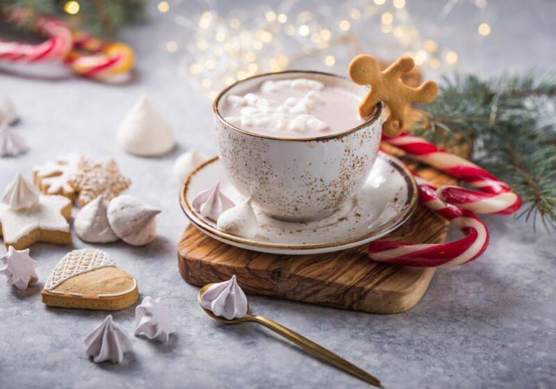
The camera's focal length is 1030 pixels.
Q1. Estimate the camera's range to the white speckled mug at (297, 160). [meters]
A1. 0.62 meters

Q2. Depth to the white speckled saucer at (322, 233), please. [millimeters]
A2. 652 millimeters

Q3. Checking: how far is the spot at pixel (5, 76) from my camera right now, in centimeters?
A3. 94 centimeters

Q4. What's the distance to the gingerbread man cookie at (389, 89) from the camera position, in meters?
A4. 0.65 meters

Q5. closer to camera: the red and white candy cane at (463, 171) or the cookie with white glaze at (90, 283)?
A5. the cookie with white glaze

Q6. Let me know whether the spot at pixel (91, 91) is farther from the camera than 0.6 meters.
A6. yes

